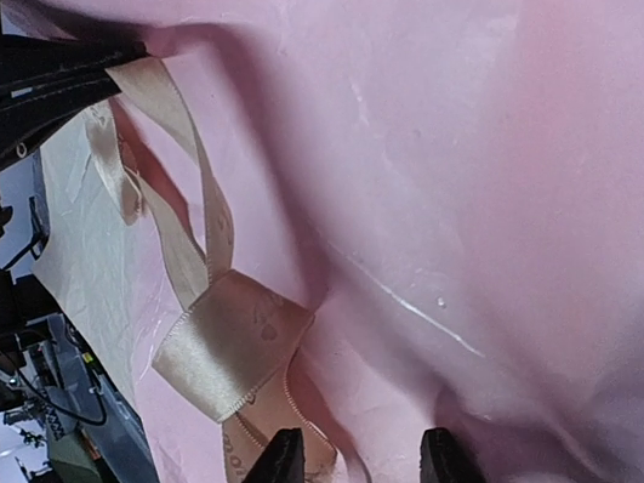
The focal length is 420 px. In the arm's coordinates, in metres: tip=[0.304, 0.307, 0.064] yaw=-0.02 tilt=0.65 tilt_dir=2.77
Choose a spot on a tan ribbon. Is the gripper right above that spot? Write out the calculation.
Tan ribbon: at (224, 356)
Going straight down, the gripper lands at: (387, 424)
Gap right in the picture ~ -0.029 m
Gap up in the picture ~ 0.022 m
Picture right, in the arm's axes = (cos(yaw), sin(yaw)) = (cos(-0.02), sin(-0.02)) = (1.000, -0.020)
Picture up, in the arm's axes = (-sin(yaw), cos(yaw)) = (0.020, 1.000)
Move = gap right * picture right + gap up * picture up = -0.029 * (1.000, -0.020) + 0.022 * (0.020, 1.000) = (-0.029, 0.023) m
Goal = tip + move = (0.304, 0.307) + (-0.029, 0.023) = (0.275, 0.330) m
Length of the move = sqrt((-0.029)**2 + 0.023**2) = 0.037 m
Lined up (within 0.02 m)? 0.037 >= 0.02, so no
